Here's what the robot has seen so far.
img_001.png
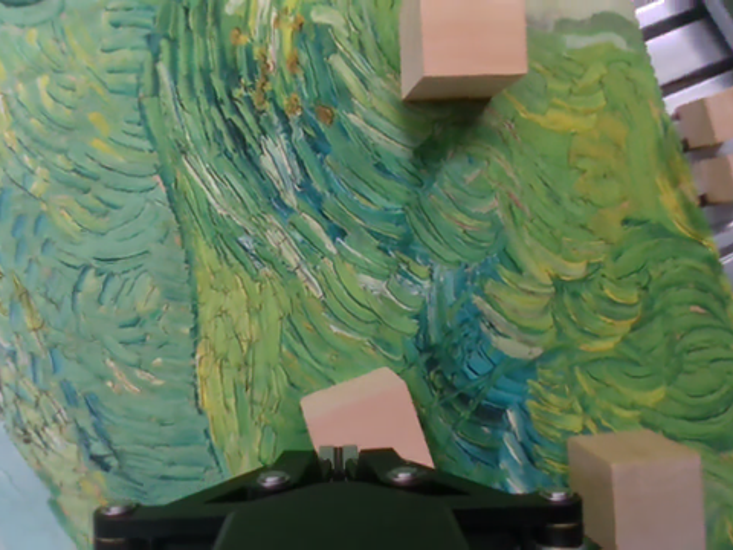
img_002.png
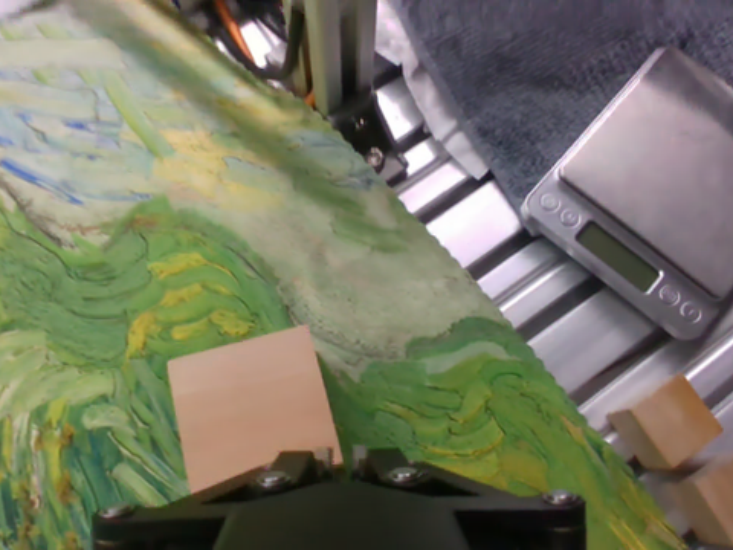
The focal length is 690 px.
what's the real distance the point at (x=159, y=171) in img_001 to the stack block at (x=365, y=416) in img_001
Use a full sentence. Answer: The distance from the point at (x=159, y=171) in img_001 to the stack block at (x=365, y=416) in img_001 is 7.5 inches.
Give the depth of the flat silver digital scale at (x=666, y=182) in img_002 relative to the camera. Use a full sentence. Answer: The scene depth at the flat silver digital scale at (x=666, y=182) in img_002 is 13.9 inches.
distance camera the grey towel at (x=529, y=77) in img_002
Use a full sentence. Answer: Looking through the camera, the grey towel at (x=529, y=77) in img_002 is about 14.8 inches away.
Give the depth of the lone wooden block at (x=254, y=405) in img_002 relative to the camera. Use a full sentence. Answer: In camera coordinates, the lone wooden block at (x=254, y=405) in img_002 has a depth of 11.0 inches.
